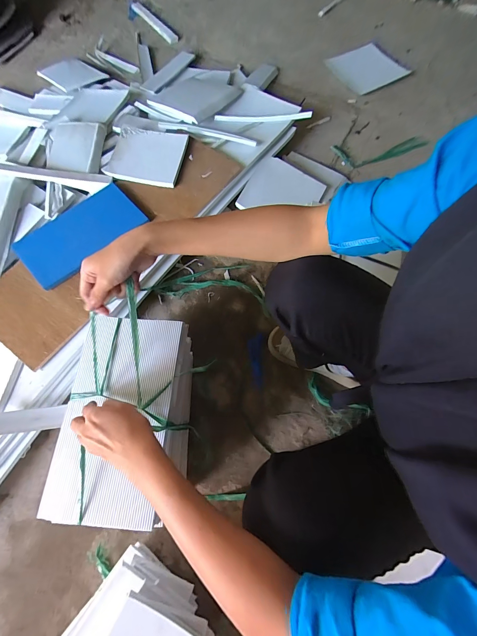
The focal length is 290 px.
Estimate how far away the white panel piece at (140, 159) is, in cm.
77.0
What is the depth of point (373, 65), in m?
1.15
